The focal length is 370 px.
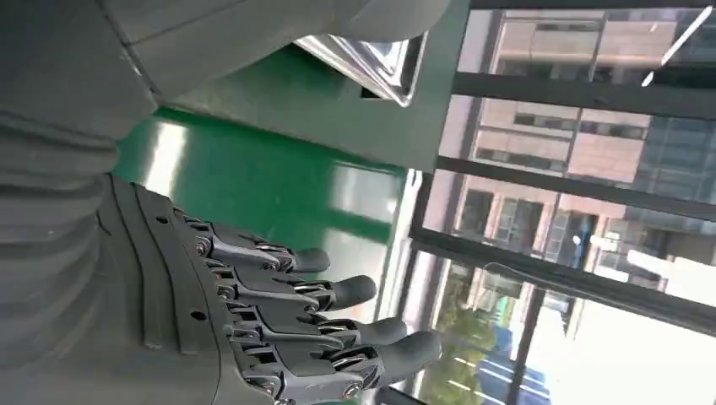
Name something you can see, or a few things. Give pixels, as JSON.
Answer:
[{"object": "belt", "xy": [253, 176]}]

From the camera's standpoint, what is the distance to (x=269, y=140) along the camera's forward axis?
36.1 centimetres
